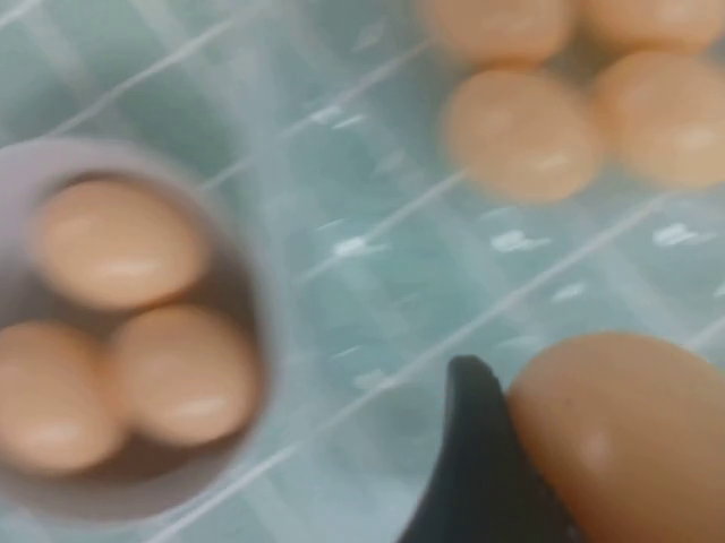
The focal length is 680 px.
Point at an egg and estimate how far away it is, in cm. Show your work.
Position in the image: (522, 135)
Edge pixels: (444, 136), (600, 136)
Span in the image = 600 - 444 = 156 px
True span ≈ 4.9 cm
Depth = focal length × true span / span in the image = 680 × 4.9 / 156 = 21.4 cm
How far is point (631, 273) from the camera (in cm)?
24.9
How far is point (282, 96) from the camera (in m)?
0.256
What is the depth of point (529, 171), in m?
0.217
